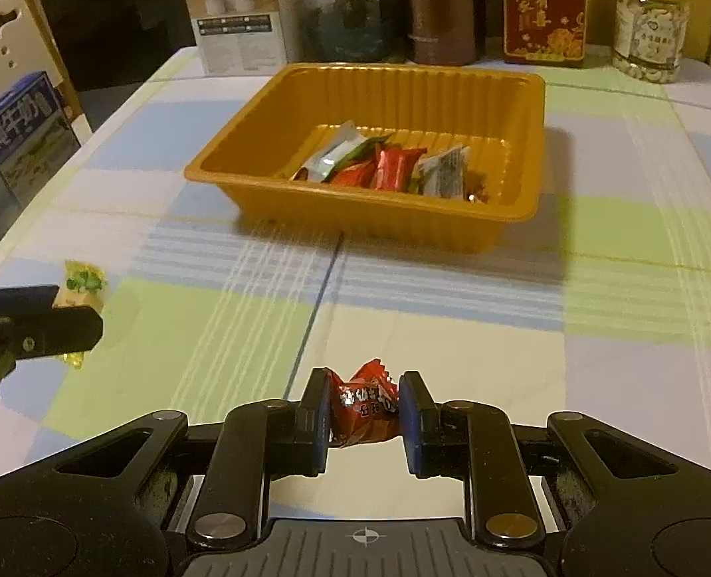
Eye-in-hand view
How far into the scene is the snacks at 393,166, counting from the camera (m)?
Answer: 0.371
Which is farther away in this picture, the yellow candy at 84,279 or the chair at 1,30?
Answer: chair
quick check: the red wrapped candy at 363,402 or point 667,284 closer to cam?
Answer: red wrapped candy at 363,402
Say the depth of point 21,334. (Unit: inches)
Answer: 5.8
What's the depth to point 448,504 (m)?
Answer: 0.252
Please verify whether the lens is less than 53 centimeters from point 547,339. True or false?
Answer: True.
